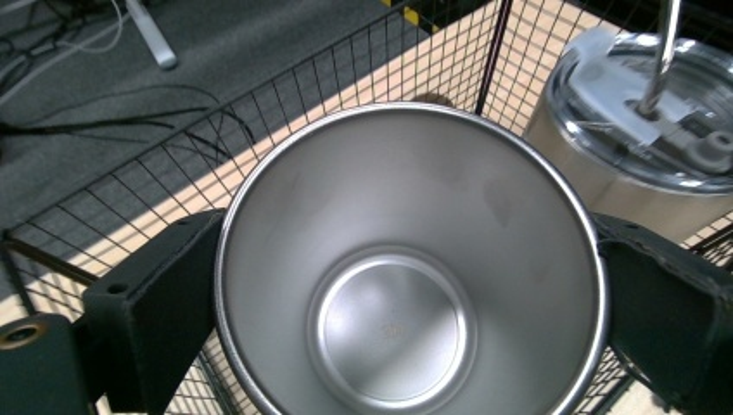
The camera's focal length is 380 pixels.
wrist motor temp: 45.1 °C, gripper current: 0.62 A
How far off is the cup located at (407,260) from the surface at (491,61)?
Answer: 0.252 metres
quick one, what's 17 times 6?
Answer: 102
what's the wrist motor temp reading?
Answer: 45.1 °C
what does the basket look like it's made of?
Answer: It looks like black metal wire.
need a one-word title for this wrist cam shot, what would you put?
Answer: Grasp
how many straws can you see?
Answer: just one
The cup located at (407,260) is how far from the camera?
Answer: 0.121 metres
